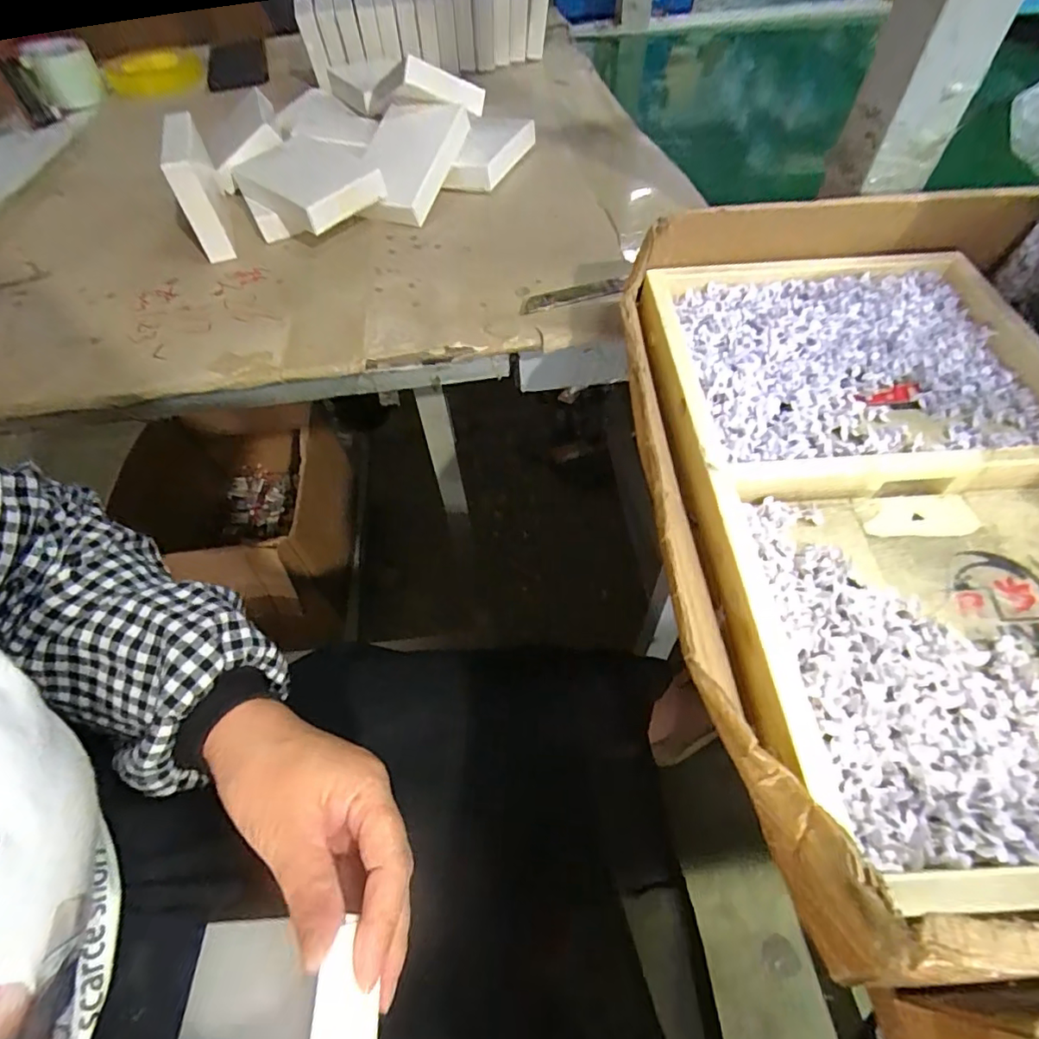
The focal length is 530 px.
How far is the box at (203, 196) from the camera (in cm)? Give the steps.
Edge pixels: (166, 115), (230, 261)
True size ≈ 13.0 cm
Size in the image = √((230 − 166)² + (261 − 115)²) = 159 px
Depth = focal length × true size ÷ size in the image = 530 × 13.0 ÷ 159 = 43.3 cm
